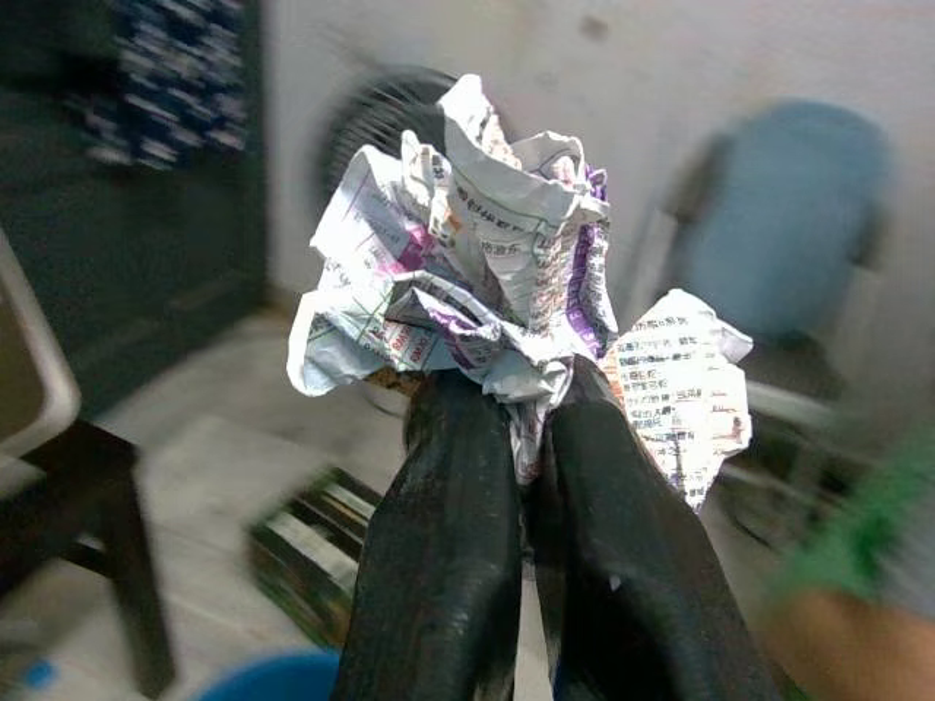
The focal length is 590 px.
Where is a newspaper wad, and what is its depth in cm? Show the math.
Position in the image: (677, 380)
Opposite edges: (629, 331), (745, 447)
Size in pixels = √((745 − 629)² + (447 − 331)²) = 164 px
True size ≈ 2.8 cm
Distance = focal length × true size / size in pixels = 590 × 2.8 / 164 = 10.1 cm
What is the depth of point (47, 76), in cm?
91.1
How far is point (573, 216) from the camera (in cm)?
7.4
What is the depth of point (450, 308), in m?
0.076
